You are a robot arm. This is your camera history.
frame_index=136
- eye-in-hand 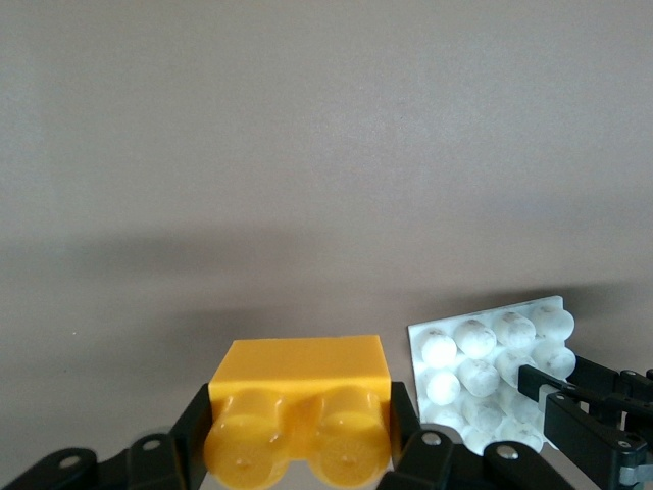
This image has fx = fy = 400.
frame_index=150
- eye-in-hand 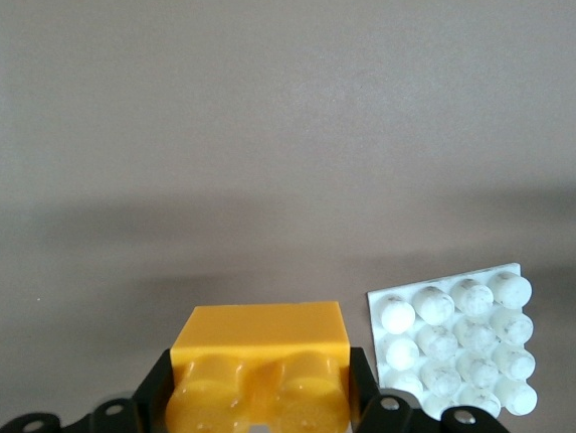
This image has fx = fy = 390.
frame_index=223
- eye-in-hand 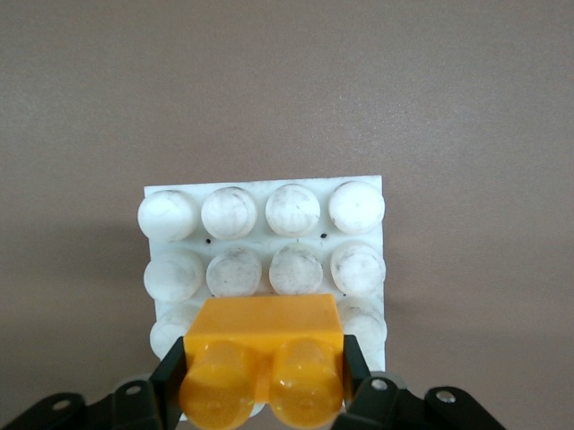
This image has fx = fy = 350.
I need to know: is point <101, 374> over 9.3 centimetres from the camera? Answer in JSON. {"estimate": true}
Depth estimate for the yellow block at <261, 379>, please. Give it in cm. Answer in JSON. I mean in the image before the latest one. {"estimate_cm": 13.3}
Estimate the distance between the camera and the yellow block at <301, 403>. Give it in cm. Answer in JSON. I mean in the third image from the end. {"estimate_cm": 13.3}
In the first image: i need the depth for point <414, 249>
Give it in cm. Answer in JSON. {"estimate_cm": 29.5}
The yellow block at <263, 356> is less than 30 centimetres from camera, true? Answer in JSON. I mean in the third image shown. {"estimate": true}
